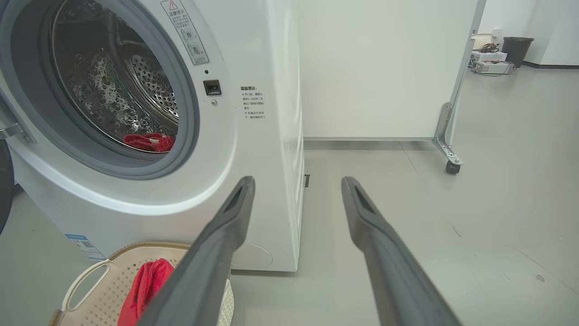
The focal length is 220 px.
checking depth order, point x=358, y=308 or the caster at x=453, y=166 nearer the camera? point x=358, y=308
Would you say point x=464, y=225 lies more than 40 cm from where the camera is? yes
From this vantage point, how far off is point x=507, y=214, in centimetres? 65.5
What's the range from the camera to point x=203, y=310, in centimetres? 5.7
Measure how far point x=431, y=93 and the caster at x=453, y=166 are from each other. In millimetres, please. 278
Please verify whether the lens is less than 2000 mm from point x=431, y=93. yes
